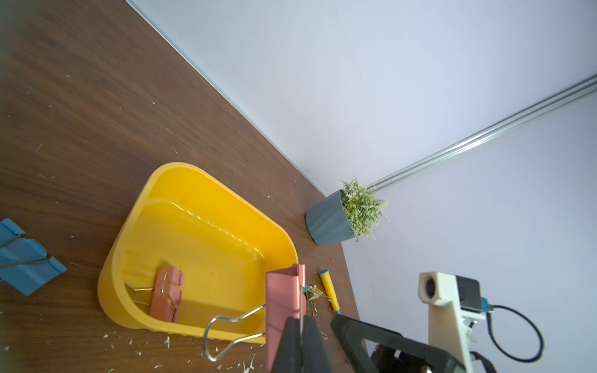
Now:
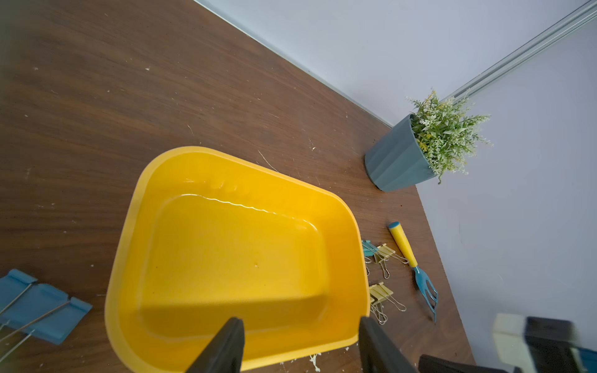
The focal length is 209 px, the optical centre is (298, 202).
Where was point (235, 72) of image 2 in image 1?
[218, 125]
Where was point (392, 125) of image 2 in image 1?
[326, 195]
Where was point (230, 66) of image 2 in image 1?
[215, 120]
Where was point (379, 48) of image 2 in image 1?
[322, 140]
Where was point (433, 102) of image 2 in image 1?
[355, 185]
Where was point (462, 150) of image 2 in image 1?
[371, 220]
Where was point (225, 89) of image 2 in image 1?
[208, 134]
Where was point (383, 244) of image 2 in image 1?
[314, 286]
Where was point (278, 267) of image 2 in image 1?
[228, 281]
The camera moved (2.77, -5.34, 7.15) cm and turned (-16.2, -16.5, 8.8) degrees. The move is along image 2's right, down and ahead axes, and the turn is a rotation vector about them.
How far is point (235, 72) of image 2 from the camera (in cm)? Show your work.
Same point in image 1: (218, 125)
Lens distortion: small, but non-square pixels can throw off triangulation
Depth ≈ 34.0 cm
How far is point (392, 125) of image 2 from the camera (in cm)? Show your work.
Same point in image 1: (326, 195)
Lens distortion: small
Corrected for the turn = (326, 195) rotated by (16.2, 16.5, -8.8) degrees = (389, 120)
Disparity in y = 120 − 125 = -5 px, too small to triangulate
Depth ≈ 71.5 cm
